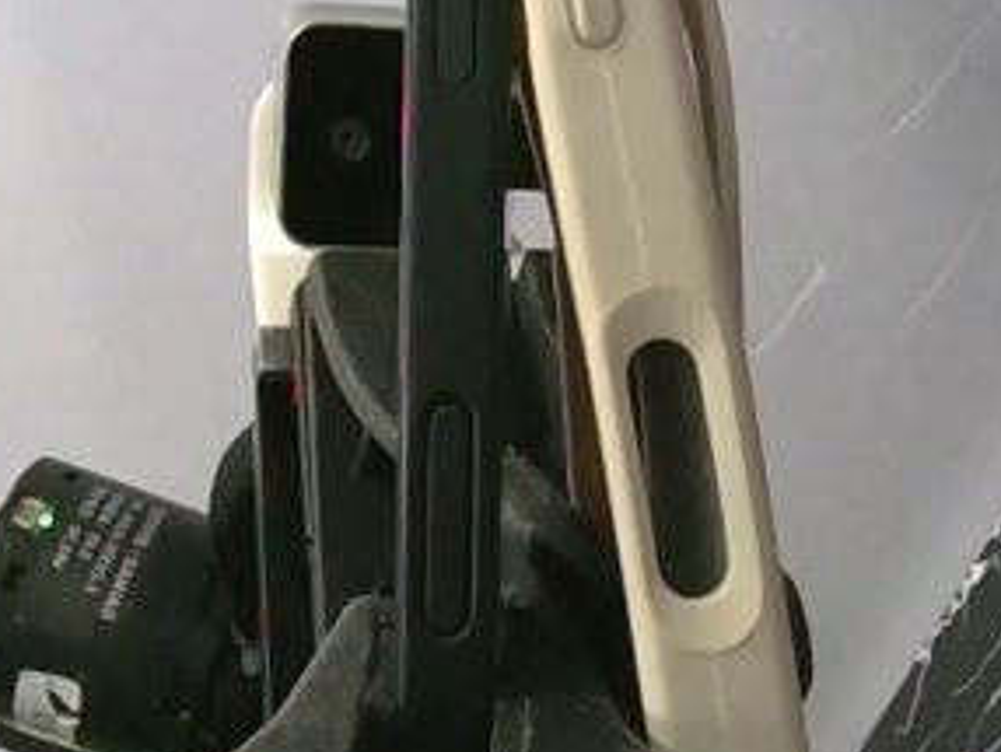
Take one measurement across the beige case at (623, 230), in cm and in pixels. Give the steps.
Actual span ≈ 1.2 cm
Edge pixels: (562, 242), (727, 212)
Span in the image = √((727 − 562)² + (242 − 212)²) = 168 px
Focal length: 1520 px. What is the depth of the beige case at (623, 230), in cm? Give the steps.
Depth = focal length × actual span / span in the image = 1520 × 1.2 / 168 = 10.9 cm
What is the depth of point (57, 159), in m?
0.715
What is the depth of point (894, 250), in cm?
76.0
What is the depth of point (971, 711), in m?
0.712
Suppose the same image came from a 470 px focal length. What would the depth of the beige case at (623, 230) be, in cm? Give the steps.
Depth = focal length × actual span / span in the image = 470 × 1.2 / 168 = 3.4 cm
